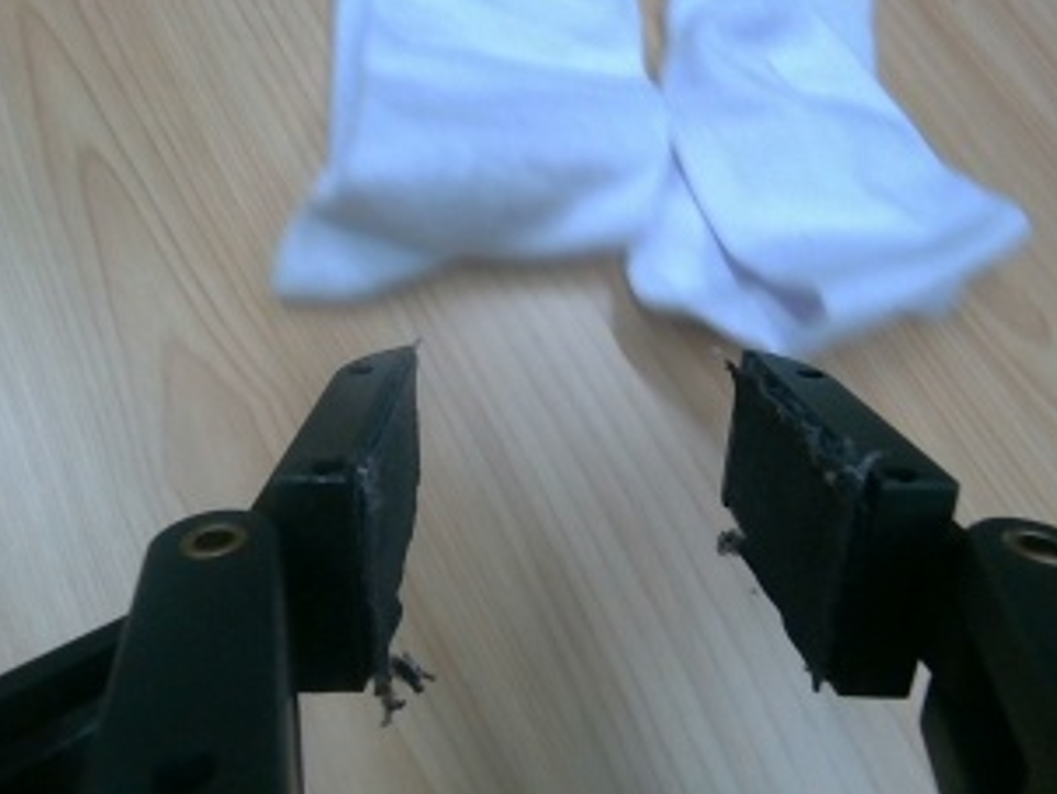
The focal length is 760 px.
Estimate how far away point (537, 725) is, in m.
0.167
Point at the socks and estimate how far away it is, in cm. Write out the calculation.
Pixel: (635, 131)
Edge pixels: (335, 103), (958, 172)
Apparent span = √((958 − 335)² + (172 − 103)²) = 627 px
Actual span ≈ 17.7 cm
Distance = focal length × actual span ÷ apparent span = 760 × 17.7 ÷ 627 = 21.5 cm
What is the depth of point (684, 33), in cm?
23.7
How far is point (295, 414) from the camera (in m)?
0.180
